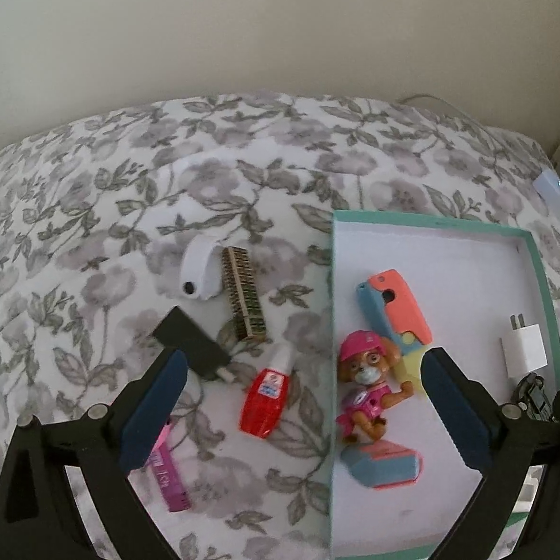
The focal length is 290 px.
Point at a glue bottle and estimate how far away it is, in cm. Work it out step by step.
Position in the image: (267, 393)
Edge pixels: (251, 384), (287, 396)
Apparent size = sqrt((287 - 251)^2 + (396 - 384)^2) = 38 px
Actual size ≈ 2.7 cm
Distance from the camera = focal length * actual size / apparent size = 290 * 2.7 / 38 = 20.6 cm
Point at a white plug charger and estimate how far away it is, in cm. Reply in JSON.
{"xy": [524, 345], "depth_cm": 19.9}
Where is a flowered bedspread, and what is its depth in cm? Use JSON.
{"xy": [55, 277], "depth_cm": 24.5}
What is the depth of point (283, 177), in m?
0.31
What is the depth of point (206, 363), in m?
0.19
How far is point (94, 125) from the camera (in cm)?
37.3
